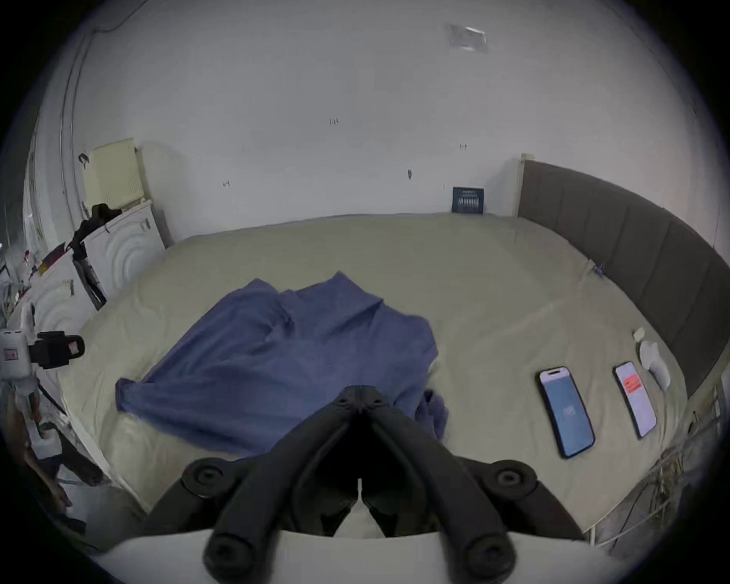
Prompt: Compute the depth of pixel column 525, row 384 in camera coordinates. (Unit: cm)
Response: 25.4 cm.

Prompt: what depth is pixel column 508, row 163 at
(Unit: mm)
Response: 858 mm.

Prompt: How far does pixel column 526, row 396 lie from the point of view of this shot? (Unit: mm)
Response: 239 mm.

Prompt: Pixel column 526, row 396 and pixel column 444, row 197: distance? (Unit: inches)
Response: 39.7 in.

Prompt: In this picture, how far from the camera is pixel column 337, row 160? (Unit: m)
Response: 0.924 m.

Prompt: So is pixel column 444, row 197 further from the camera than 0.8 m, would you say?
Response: Yes.

